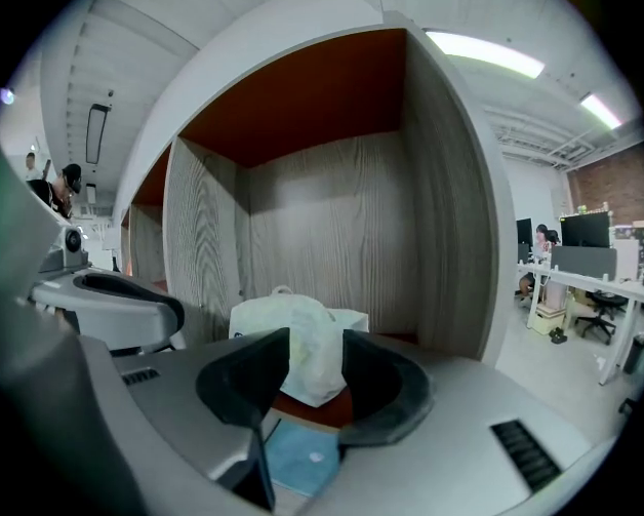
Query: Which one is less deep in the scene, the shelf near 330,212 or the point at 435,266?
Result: The point at 435,266
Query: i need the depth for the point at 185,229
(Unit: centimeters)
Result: Around 14 centimeters
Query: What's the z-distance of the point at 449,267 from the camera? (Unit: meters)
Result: Around 0.09 meters
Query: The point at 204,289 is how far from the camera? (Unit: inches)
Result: Around 6 inches
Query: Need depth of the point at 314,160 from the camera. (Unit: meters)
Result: Around 0.20 meters
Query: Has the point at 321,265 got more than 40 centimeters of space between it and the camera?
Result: Nope
